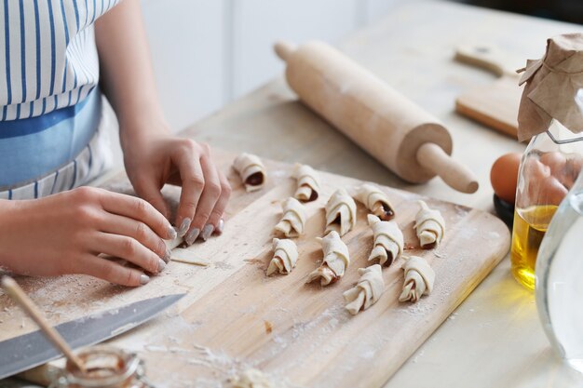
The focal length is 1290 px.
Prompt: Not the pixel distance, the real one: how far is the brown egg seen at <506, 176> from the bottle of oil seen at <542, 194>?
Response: ~16 cm

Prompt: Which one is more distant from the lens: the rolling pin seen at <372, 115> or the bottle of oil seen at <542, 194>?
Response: The rolling pin.

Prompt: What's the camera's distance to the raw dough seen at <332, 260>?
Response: Estimated at 136 cm.

